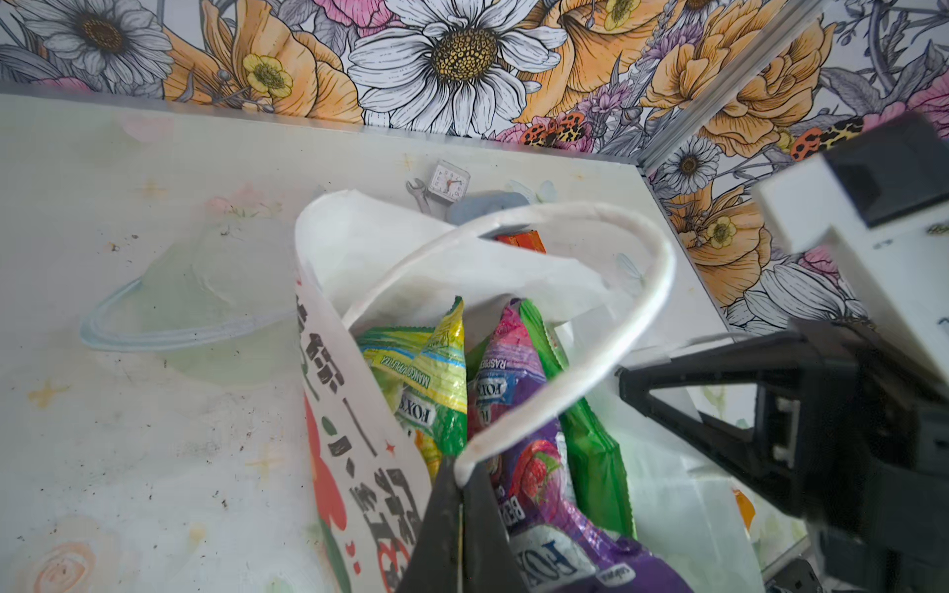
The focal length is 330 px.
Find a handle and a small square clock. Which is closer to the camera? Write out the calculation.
Handle: at (479, 449), depth ≈ 8.7 cm
Small square clock: at (450, 180), depth ≈ 53.1 cm
Comparison: 8.7 < 53.1
Closer: handle
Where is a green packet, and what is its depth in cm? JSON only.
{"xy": [594, 460], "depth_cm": 19.4}
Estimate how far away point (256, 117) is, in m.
0.492
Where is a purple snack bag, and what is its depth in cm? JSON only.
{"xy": [568, 557], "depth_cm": 13.1}
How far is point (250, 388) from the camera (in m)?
0.337
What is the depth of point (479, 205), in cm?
51.3
